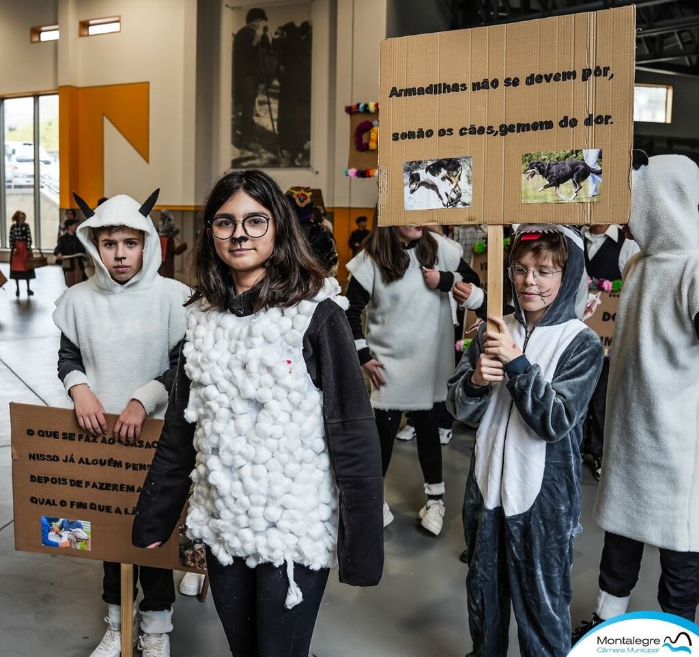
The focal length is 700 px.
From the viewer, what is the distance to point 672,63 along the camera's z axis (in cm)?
1500

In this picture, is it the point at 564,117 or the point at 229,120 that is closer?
the point at 564,117

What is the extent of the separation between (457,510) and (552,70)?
2421 millimetres

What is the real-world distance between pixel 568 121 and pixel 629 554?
4.56ft

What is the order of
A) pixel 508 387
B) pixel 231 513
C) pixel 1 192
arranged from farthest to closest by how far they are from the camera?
1. pixel 1 192
2. pixel 508 387
3. pixel 231 513

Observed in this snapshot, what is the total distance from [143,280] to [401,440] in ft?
9.18

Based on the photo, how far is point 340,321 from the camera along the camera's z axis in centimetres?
149

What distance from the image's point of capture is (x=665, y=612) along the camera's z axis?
82.7 inches

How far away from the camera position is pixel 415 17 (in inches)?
496

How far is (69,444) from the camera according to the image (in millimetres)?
2051

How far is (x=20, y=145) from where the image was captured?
17.5 m

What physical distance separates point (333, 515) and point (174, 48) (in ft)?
45.9

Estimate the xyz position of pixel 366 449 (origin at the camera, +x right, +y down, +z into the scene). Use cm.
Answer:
(3, 25, 144)

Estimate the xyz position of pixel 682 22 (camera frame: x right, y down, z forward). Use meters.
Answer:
(4.99, -4.57, 10.53)

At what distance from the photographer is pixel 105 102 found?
1468 cm

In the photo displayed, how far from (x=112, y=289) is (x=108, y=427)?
424mm

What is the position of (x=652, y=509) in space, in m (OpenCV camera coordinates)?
(0.90, 0.54, 2.09)

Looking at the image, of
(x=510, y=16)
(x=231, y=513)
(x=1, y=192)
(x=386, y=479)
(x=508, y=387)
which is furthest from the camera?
(x=1, y=192)

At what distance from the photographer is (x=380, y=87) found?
1695 mm

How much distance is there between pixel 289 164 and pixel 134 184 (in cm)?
373

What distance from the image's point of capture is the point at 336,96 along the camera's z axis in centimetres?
1189

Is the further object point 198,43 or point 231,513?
point 198,43

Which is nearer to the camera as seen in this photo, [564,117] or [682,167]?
[564,117]
